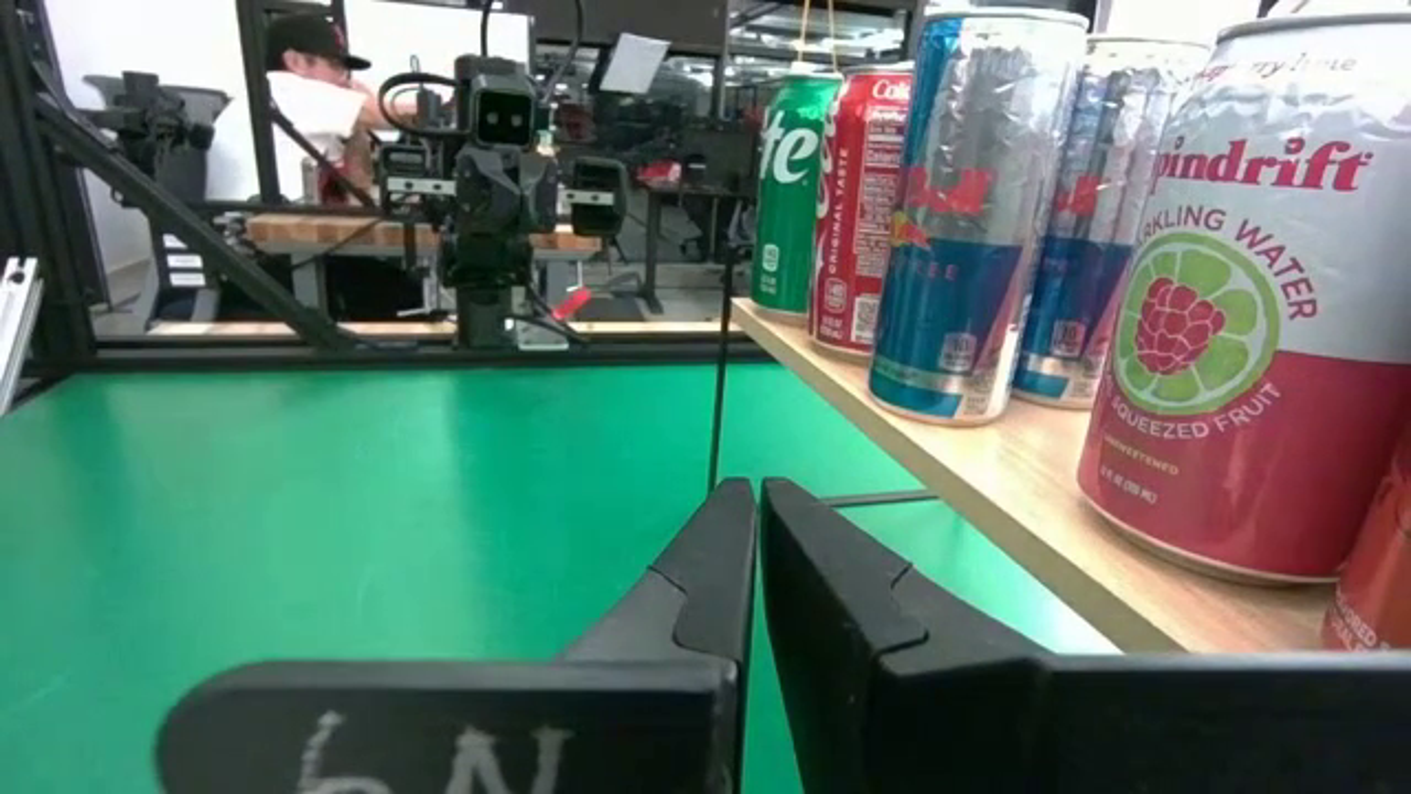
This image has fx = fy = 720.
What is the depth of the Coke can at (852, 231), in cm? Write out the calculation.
True size ≈ 12.1 cm
Edge pixels: (838, 352), (872, 67)
Apparent size = √((872 − 838)² + (352 − 67)²) = 287 px
Depth = focal length × true size / apparent size = 720 × 12.1 / 287 = 30.4 cm
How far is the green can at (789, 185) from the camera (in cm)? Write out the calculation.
True size ≈ 11.8 cm
Edge pixels: (771, 309), (806, 76)
Apparent size = √((806 − 771)² + (309 − 76)²) = 236 px
Depth = focal length × true size / apparent size = 720 × 11.8 / 236 = 36.0 cm
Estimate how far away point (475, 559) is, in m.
0.446
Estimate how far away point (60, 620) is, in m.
0.369
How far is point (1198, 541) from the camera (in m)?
0.167
